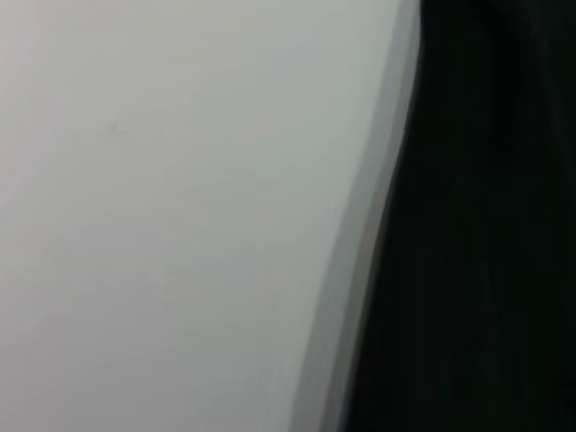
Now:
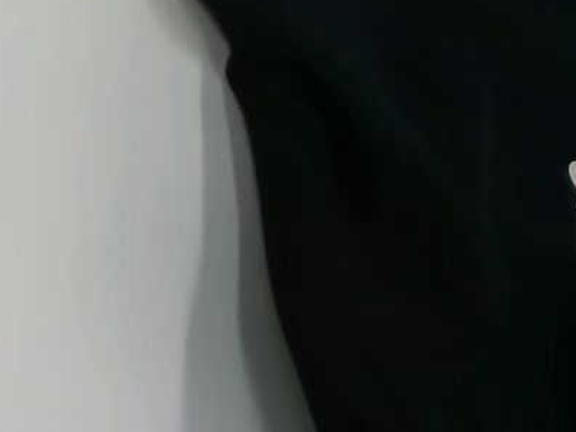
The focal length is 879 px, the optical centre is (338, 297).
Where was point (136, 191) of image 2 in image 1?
[326, 59]
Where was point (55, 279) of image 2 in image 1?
[243, 100]
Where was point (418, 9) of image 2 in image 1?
out of view
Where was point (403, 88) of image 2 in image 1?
[558, 84]
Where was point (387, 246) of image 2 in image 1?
[506, 213]
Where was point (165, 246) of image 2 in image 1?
[332, 120]
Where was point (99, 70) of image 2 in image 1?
out of view
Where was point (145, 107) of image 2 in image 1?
out of view
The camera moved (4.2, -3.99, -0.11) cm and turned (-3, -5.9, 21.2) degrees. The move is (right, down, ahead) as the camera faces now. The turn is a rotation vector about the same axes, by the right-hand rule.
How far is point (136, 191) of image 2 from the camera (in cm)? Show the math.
Same point in image 1: (326, 59)
Lens distortion: small
Without the rotation = (326, 59) rotated by (3, 5.9, -21.2) degrees = (320, 14)
Parallax in x = 320 - 136 = 184 px
Pixels from centre = 320 - 338 = -18 px
Depth = (focal length × move right - pixels from centre × move ahead) / parallax = (879 × 4.2 - (-18) × (-0.11)) / 184 = (3691.8 - 1.98) / 184 = 3689.82 / 184 = 20.1 cm
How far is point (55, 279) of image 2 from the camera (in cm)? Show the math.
Same point in image 1: (243, 100)
Lens distortion: small
Without the rotation = (243, 100) rotated by (3, 5.9, -21.2) degrees = (258, 86)
Parallax in x = 258 - 55 = 203 px
Pixels from centre = 258 - 338 = -80 px
Depth = (focal length × move right - pixels from centre × move ahead) / parallax = (879 × 4.2 - (-80) × (-0.11)) / 203 = (3691.8 - 8.8) / 203 = 3683 / 203 = 18.1 cm
